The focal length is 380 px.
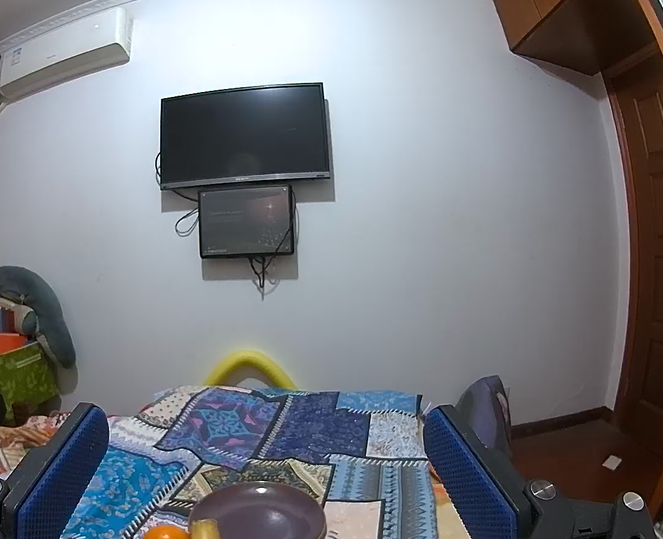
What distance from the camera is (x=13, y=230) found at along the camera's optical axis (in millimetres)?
1467

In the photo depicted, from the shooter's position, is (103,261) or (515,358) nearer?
(103,261)

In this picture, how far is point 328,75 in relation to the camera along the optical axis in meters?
1.581

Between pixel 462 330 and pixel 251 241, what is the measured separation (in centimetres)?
101.9

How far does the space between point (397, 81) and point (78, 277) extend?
178.0cm

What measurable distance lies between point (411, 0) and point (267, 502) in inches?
85.48

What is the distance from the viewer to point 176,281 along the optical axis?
5.100 ft

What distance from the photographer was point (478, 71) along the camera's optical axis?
64.42 inches

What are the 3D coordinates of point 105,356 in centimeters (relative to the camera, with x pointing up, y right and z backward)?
(-40.8, -107.1, -152.9)

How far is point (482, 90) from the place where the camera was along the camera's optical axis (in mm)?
1639

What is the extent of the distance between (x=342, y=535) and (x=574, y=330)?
1.831 meters

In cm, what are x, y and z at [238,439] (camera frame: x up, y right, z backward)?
(-34.8, -18.3, -70.0)

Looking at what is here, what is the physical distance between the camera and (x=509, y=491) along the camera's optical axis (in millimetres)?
72

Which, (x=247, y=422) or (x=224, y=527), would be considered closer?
(x=224, y=527)

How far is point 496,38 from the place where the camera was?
1.643 m

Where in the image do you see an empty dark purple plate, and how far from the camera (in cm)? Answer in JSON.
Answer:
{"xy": [260, 523], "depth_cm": 44.6}

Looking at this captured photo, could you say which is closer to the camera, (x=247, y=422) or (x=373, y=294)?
(x=247, y=422)

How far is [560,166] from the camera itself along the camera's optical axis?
5.511 ft
